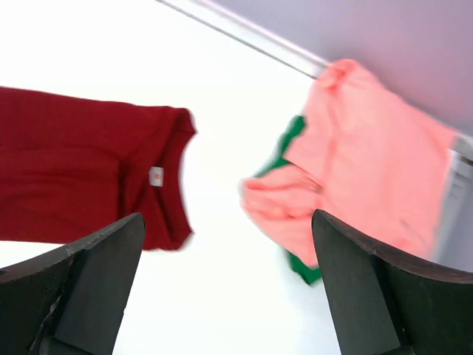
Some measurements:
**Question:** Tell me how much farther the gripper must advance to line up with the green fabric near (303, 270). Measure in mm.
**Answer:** approx. 73 millimeters

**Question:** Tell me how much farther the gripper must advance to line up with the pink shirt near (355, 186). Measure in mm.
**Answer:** approx. 136 millimeters

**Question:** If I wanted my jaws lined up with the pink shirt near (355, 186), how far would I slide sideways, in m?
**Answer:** right: 0.15 meters

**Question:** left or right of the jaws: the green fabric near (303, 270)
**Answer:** right

